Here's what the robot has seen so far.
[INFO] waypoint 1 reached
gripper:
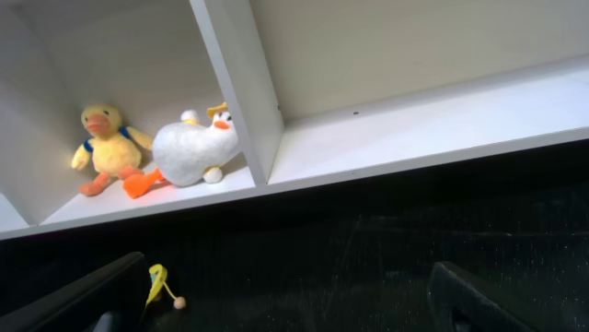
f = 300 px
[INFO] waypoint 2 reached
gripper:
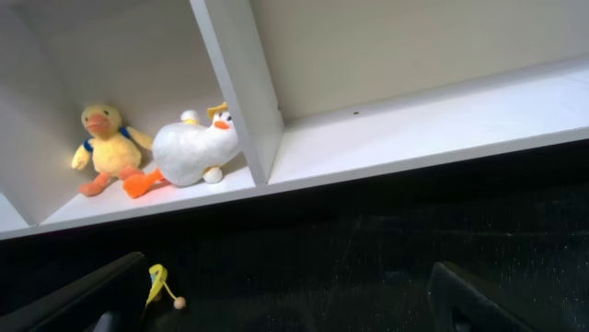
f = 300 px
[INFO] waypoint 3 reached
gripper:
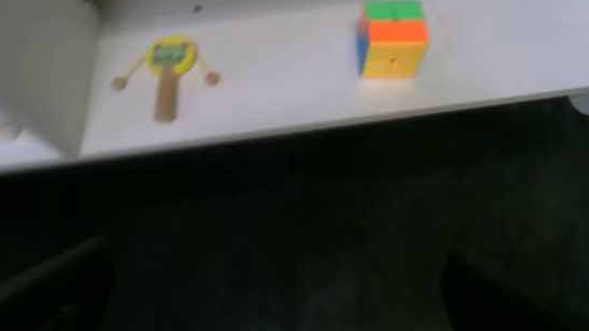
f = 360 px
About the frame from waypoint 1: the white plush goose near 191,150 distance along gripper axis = 23.5 centimeters
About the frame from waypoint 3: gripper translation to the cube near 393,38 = right by 8.9 centimeters, up by 0.6 centimeters, forward by 23.4 centimeters
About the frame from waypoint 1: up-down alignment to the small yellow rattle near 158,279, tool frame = down by 19.2 centimeters
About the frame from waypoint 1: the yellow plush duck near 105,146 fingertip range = 43.1 centimeters
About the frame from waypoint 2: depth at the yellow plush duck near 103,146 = 43.0 centimeters
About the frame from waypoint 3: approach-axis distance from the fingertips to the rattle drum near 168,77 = 25.8 centimeters
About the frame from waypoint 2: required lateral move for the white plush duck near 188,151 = left
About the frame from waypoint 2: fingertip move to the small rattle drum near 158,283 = left by 15.2 centimeters, down by 19.4 centimeters, forward by 15.7 centimeters
